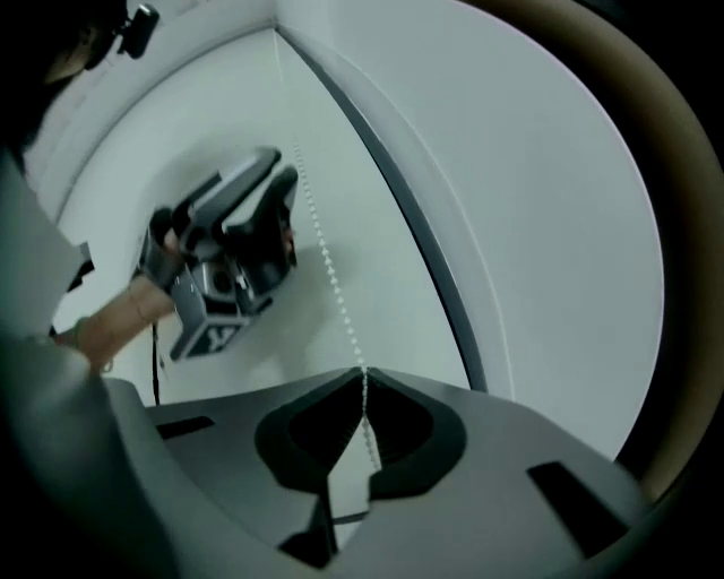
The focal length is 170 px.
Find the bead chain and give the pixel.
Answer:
(330, 270)

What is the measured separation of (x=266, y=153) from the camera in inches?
4.19
